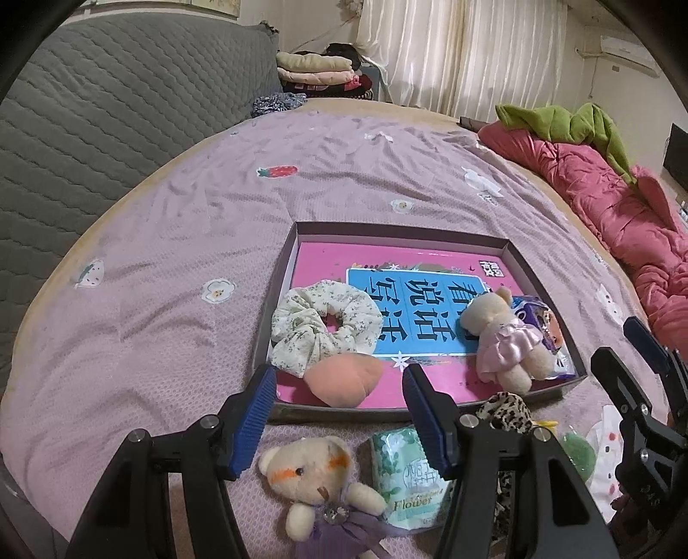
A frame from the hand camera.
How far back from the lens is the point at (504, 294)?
about 0.214m
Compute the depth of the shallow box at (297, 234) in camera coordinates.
about 0.316m
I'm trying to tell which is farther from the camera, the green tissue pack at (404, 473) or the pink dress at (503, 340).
the pink dress
